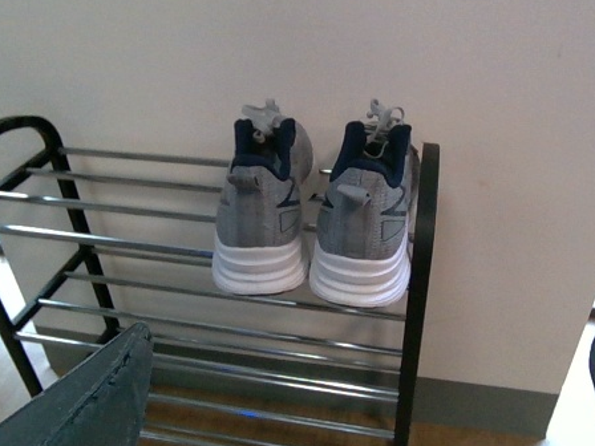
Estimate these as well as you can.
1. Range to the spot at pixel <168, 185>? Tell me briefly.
The spot at pixel <168, 185> sits 0.71m from the camera.
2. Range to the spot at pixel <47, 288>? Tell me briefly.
The spot at pixel <47, 288> sits 0.71m from the camera.
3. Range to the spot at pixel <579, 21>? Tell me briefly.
The spot at pixel <579, 21> sits 0.52m from the camera.
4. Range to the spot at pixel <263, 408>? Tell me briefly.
The spot at pixel <263, 408> sits 0.98m from the camera.
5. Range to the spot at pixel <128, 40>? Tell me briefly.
The spot at pixel <128, 40> sits 0.63m from the camera.
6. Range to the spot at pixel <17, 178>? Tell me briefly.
The spot at pixel <17, 178> sits 0.63m from the camera.
